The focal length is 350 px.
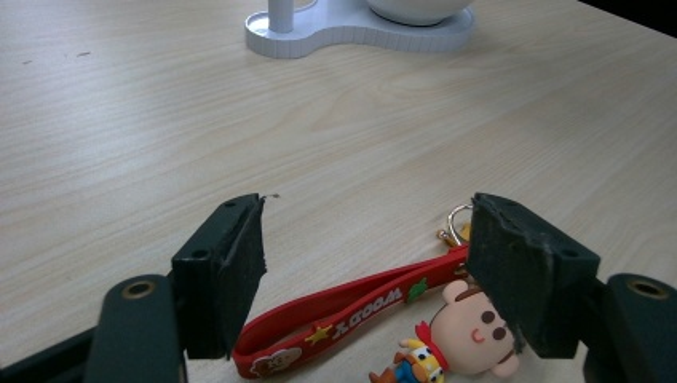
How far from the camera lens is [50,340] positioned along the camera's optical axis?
11.9 cm

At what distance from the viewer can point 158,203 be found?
0.165 meters

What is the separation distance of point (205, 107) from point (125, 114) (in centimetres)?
4.5

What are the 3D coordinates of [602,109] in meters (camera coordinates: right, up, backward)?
(0.223, 0.070, -0.290)

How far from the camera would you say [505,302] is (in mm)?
81

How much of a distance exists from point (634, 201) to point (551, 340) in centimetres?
20.2

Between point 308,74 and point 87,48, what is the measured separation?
0.161 metres

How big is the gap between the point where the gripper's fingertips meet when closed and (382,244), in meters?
0.056

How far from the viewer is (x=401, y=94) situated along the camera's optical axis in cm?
26.1

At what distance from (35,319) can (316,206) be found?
0.385ft

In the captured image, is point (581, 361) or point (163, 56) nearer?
point (581, 361)

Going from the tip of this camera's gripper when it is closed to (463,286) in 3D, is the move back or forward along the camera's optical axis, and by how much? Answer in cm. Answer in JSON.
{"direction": "forward", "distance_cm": 1.9}

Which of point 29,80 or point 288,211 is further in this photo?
point 29,80

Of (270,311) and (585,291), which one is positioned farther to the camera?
(270,311)

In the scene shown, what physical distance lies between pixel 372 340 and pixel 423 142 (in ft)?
0.441

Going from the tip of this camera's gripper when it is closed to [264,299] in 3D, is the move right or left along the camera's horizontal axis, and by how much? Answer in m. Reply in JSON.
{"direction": "left", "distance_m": 0.040}

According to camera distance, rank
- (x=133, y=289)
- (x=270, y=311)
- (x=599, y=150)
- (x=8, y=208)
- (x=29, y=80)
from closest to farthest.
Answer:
(x=133, y=289)
(x=270, y=311)
(x=8, y=208)
(x=29, y=80)
(x=599, y=150)

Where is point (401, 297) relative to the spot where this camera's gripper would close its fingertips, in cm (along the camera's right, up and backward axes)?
(1.6, -3.5, -2.5)

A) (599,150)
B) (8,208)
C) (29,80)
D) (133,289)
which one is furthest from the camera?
(599,150)

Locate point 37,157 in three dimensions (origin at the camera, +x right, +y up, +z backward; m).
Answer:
(-0.152, 0.017, -0.173)

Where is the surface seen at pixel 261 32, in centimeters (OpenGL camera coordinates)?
(-6.1, 12.5, -27.2)

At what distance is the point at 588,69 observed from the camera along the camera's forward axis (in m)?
0.342

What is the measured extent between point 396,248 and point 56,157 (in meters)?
0.177

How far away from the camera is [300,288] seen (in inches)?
5.71

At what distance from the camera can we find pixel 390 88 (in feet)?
0.873

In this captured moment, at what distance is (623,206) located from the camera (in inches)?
8.19

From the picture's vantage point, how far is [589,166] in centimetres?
23.1
